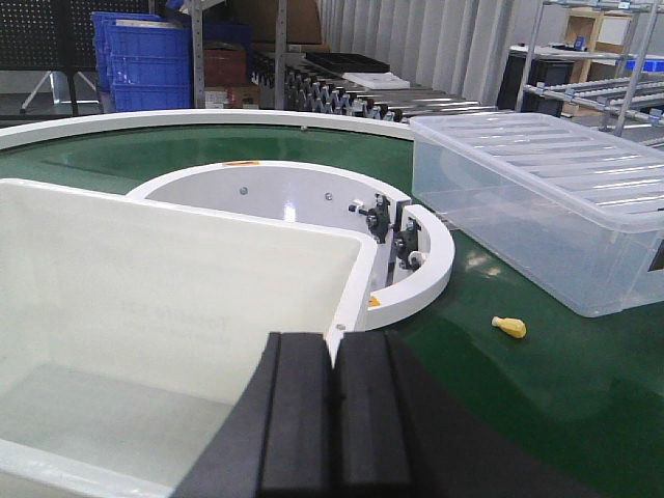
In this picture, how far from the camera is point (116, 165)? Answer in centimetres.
Approx. 125.5 centimetres.
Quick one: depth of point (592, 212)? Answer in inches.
Approx. 27.8 inches.
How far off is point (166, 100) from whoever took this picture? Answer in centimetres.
Approx. 327.9 centimetres.
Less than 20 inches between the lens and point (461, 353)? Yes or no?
No.
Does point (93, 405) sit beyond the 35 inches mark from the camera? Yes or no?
No.
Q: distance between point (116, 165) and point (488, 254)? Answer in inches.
Approx. 35.1 inches.
